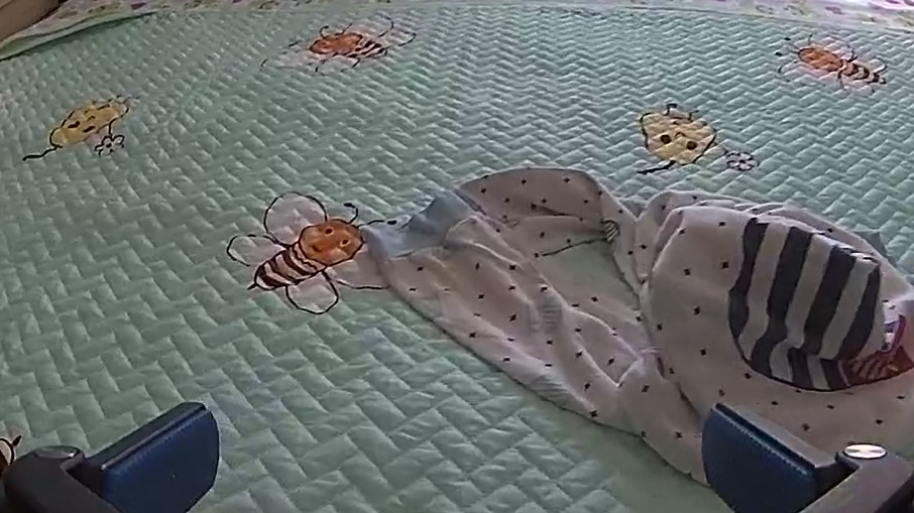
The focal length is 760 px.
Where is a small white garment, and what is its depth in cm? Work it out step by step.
Location: (684, 303)
Edges: (605, 423), (724, 201)
Apparent span = √((724 − 605)² + (423 − 201)²) = 252 px
Physical span ≈ 13.4 cm
Depth = focal length × physical span / apparent span = 760 × 13.4 / 252 = 40.4 cm
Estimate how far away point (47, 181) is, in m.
0.614
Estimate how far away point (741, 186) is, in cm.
58.6
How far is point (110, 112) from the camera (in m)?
0.721
